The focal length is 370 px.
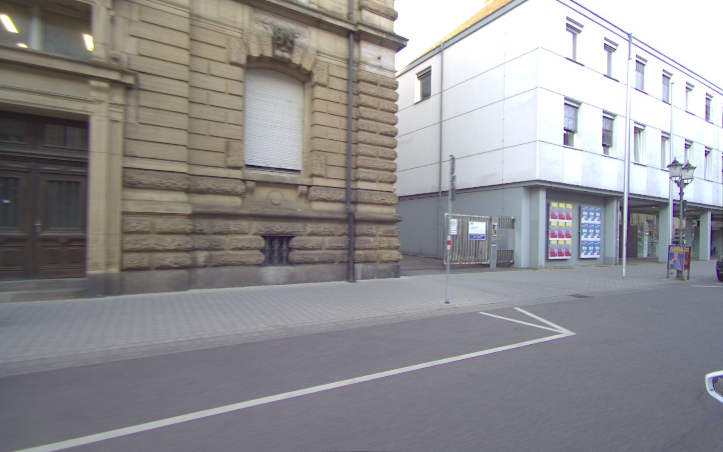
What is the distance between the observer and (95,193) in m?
7.69

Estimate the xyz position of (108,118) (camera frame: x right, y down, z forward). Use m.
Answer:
(-5.40, -2.23, 7.81)

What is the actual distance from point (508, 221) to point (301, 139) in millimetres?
10348

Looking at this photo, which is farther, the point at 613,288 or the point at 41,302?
the point at 613,288

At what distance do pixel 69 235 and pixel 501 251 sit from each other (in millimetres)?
15438

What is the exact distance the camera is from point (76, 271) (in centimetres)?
811

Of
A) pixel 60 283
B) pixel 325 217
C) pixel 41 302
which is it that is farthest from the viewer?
pixel 325 217

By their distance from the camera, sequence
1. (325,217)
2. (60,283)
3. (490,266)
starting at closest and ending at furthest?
1. (60,283)
2. (325,217)
3. (490,266)

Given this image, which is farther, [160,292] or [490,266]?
[490,266]

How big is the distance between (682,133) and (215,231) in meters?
28.1

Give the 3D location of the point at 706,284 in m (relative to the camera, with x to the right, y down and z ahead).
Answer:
(10.89, 1.69, 11.80)

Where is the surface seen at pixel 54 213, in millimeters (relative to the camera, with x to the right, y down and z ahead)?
(-6702, -312, 8030)

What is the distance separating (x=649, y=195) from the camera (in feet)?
69.6

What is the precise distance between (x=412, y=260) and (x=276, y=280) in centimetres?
804

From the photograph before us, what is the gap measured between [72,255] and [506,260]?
15582 millimetres

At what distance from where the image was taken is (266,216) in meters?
9.98

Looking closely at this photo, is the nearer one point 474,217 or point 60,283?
point 60,283

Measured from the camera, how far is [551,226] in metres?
17.4

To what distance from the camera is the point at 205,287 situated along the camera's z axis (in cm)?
886

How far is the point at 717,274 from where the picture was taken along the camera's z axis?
14000 millimetres

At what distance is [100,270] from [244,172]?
12.6 feet

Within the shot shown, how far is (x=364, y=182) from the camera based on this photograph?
11398mm

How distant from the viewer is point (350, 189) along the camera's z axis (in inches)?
443
